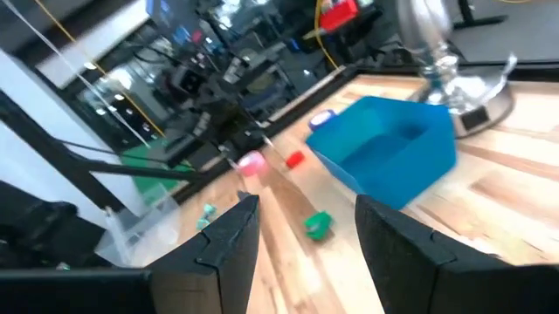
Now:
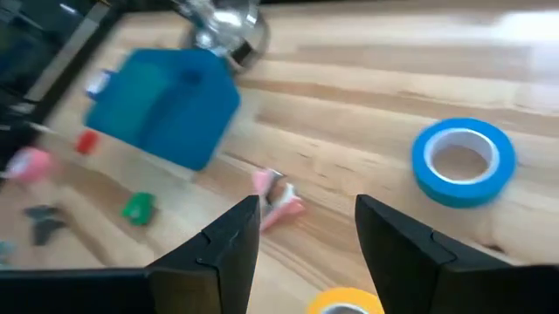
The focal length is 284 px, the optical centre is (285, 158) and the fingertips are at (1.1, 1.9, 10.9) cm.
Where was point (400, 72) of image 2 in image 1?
out of view
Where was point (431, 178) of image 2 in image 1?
out of view
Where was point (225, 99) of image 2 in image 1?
[442, 156]
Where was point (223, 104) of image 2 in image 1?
[438, 160]
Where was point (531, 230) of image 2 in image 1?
out of view
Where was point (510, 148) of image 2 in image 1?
out of view
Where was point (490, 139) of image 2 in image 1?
out of view
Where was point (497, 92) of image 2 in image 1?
out of view
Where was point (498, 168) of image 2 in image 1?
out of view
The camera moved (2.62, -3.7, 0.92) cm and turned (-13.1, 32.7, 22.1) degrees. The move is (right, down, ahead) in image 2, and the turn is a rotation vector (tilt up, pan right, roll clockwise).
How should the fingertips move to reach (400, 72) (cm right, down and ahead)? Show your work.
Same point in image 1: out of view, so can't triangulate
Estimated depth ≈ 27.1 cm
Right of the camera = (x − centre x) × depth / focal length = (400 − 285) × 27.1 / 284 = 11.0 cm
Down from the camera = (y − centre y) × depth / focal length = (72 − 158) × 27.1 / 284 = -8.2 cm
From the fingertips = (right, down, depth) − fingertips = (11.0, -8.2, 27.1) − (1.1, 1.9, 10.9) = (9.9, -10.1, 16.2) cm
Is that point where the fingertips would close? no
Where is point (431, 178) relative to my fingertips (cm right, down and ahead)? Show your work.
Same point in image 1: out of view, so can't triangulate
Estimated depth ≈ 20.1 cm
Right of the camera ≈ 10.5 cm
Down from the camera ≈ 1.4 cm
From the fingertips = (right, down, depth) − fingertips = (10.5, 1.4, 20.1) − (1.1, 1.9, 10.9) = (9.4, -0.5, 9.2) cm
Is that point where the fingertips would close? no
